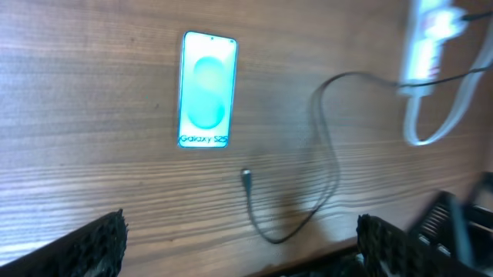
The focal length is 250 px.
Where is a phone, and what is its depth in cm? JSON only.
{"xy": [209, 51], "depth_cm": 31.7}
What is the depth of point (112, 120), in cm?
29.4
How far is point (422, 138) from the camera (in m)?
0.543
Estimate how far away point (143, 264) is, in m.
0.348
